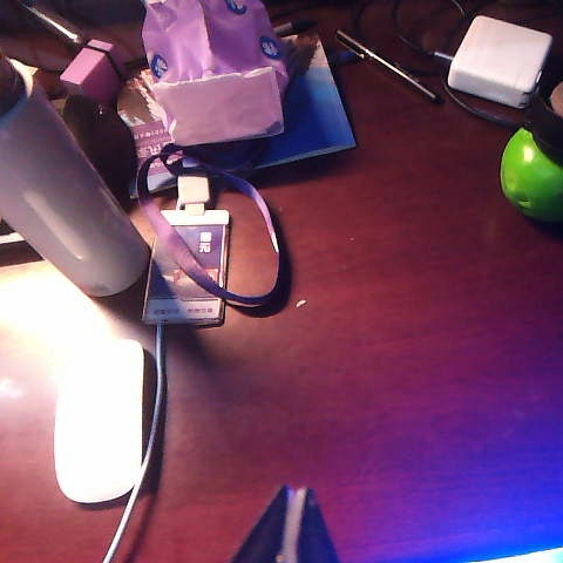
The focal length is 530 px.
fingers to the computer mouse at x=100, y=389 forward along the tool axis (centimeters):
22.9
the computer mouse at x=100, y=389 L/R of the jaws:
left
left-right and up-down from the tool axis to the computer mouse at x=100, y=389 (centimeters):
16.7 left, then 17.1 down
